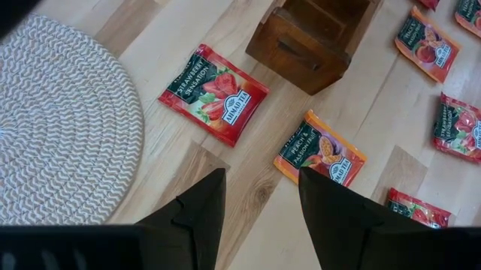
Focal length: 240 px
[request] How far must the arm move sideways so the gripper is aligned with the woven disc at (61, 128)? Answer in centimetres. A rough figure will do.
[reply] left: 15 centimetres
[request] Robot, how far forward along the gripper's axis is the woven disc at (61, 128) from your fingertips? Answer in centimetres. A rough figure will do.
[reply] about 7 centimetres
